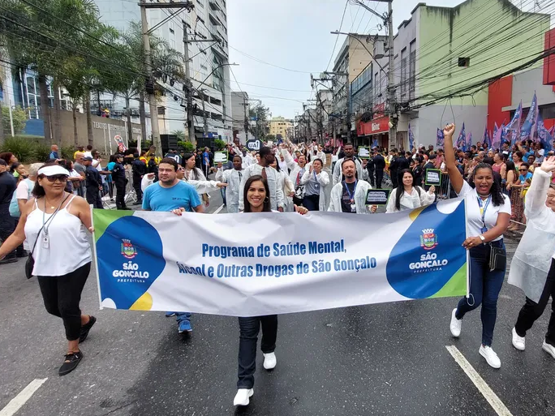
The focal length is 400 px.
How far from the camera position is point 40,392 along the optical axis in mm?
3439

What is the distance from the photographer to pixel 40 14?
1934 centimetres

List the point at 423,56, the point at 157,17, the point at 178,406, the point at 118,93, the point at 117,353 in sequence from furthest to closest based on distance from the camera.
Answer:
the point at 157,17 → the point at 118,93 → the point at 423,56 → the point at 117,353 → the point at 178,406

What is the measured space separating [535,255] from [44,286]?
4.11 meters

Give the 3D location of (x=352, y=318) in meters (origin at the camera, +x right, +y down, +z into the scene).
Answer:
(0.84, 1.21, 4.31)

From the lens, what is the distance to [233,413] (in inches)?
115

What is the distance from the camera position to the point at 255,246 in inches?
129

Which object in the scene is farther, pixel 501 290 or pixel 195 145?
pixel 195 145

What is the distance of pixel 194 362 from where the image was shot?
12.0ft

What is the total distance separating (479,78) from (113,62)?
23649 mm

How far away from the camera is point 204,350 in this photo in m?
3.86

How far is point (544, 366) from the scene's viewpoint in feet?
10.2

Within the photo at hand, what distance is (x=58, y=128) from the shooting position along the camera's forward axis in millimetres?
23502

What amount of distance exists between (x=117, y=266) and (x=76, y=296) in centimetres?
46

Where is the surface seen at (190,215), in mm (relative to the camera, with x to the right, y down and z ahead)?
(-697, 56, 3446)

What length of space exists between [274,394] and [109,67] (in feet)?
77.3

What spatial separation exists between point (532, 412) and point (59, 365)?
3.87 m

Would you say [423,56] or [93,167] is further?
[423,56]

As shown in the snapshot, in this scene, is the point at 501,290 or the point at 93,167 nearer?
the point at 501,290

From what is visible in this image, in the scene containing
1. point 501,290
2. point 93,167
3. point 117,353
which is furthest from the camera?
point 93,167

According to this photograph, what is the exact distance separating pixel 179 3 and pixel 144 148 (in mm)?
10803

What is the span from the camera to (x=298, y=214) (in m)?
3.28

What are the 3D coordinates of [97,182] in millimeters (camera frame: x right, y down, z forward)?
(-4663, -709, 11374)
